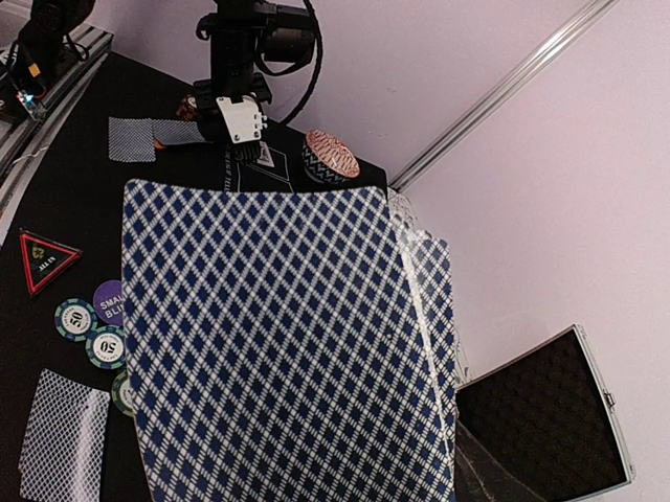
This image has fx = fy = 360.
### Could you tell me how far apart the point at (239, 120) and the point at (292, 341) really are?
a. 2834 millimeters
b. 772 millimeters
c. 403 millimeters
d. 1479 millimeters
c

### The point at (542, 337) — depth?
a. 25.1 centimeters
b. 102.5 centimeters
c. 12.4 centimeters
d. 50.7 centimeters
d

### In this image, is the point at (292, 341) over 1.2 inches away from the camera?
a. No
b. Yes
b

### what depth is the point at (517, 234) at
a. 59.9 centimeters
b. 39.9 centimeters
a

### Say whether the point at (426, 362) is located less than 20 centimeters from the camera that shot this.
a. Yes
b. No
a

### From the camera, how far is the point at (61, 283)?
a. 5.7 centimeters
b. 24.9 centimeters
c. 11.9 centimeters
b

